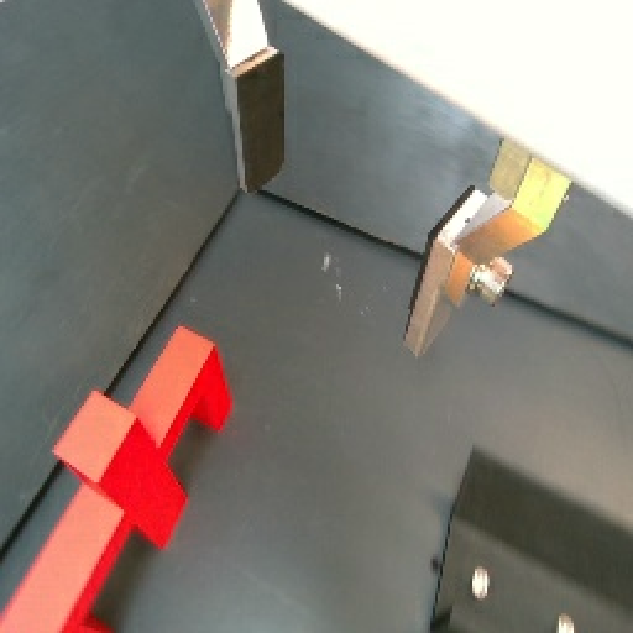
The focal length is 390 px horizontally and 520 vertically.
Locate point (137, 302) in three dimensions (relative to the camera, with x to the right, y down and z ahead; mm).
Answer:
(-150, -11, 338)

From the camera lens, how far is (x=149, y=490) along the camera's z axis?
0.23 m

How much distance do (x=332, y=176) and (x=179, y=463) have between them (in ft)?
0.83

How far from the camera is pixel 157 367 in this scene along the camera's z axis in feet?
0.84

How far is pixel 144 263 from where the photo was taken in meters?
0.35

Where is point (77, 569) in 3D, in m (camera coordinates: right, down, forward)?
(-0.120, 0.098, 0.199)

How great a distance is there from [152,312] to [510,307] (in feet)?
1.07

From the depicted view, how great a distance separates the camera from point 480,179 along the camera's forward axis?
35.4cm

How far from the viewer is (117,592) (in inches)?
10.01

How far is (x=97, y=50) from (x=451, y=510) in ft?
1.33

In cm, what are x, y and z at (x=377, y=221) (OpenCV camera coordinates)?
(6.9, -7.4, 39.0)

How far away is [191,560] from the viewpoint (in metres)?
0.26

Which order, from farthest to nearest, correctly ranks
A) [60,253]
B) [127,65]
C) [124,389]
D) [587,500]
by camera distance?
[127,65]
[124,389]
[60,253]
[587,500]

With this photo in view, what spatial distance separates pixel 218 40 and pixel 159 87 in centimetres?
27.5

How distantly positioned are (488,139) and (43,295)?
0.39 m

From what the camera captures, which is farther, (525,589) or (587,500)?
(587,500)

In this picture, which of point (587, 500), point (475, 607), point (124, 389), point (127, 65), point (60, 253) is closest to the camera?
point (475, 607)

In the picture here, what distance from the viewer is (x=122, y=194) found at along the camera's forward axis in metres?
0.34

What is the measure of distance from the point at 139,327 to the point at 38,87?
16.1cm

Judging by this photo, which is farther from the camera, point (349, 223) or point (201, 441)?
point (349, 223)

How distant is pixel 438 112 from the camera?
362 millimetres

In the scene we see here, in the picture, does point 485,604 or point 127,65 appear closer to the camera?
point 485,604

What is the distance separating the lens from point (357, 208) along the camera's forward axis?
396 millimetres
